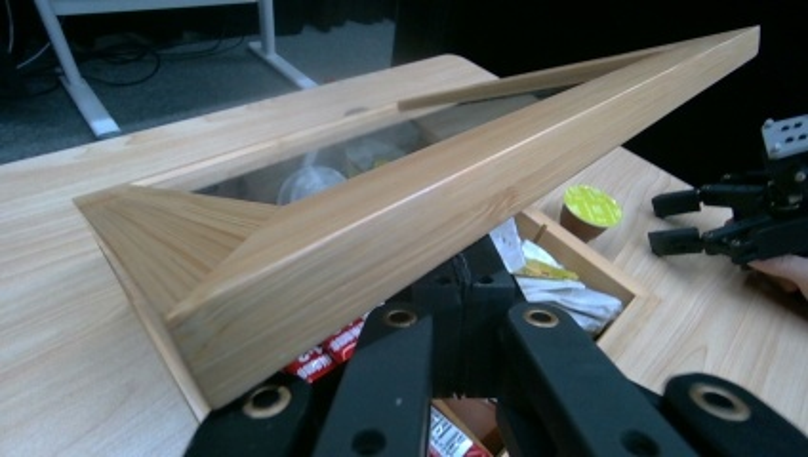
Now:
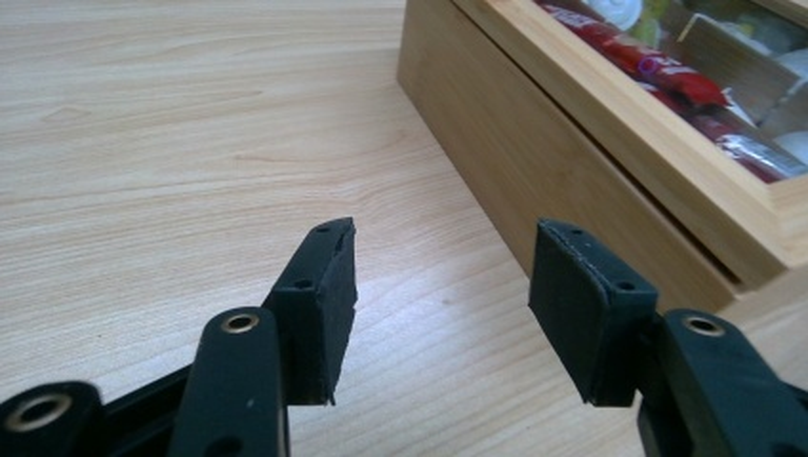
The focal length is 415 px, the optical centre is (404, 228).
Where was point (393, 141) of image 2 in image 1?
[118, 404]
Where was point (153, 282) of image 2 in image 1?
out of view
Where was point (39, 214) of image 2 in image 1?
out of view
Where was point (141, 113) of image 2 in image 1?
out of view
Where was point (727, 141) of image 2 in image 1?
hidden
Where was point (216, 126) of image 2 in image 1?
out of view
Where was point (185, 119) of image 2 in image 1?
out of view
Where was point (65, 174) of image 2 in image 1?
out of view
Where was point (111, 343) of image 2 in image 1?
out of view
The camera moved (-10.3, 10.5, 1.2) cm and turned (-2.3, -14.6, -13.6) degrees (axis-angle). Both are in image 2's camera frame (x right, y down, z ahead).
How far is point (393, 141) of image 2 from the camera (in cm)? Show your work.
Match in image 1: (118, 404)
Lens distortion: small
Without the rotation = (118, 404) rotated by (2.3, 14.6, 13.6) degrees = (230, 313)
Shift in y = 313 - 141 = 172 px
Pixels from centre = 313 - 228 = 85 px
Depth = (focal length * move down - pixels from centre * move ahead) / shift = (415 * 10.5 - 85 * 1.2) / 172 = (4357.5 - 102) / 172 = 4255.5 / 172 = 24.7 cm
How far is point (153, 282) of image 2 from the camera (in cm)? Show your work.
Match in image 1: out of view, so can't triangulate
Estimated depth ~ 16.9 cm
